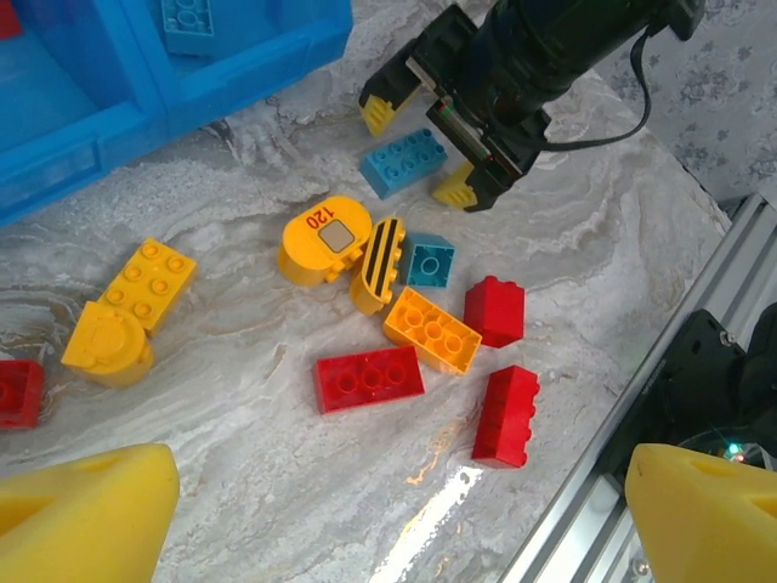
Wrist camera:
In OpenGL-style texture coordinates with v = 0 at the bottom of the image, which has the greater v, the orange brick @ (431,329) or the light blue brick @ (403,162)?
The light blue brick

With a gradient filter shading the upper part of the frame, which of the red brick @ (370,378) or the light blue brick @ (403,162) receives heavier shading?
The light blue brick

